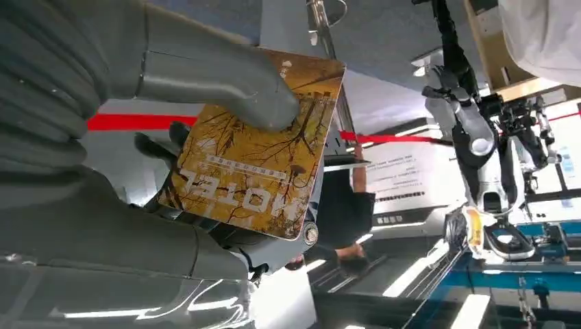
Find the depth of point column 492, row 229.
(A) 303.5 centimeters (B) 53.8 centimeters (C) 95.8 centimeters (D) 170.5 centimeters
D
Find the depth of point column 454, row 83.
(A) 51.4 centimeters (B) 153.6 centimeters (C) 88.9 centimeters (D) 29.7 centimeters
B
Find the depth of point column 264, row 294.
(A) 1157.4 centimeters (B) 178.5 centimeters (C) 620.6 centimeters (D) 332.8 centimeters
D
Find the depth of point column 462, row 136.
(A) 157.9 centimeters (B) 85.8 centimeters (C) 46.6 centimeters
A
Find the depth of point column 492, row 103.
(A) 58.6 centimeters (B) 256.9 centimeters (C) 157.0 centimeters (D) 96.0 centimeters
C
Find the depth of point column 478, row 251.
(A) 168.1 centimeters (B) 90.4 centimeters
A
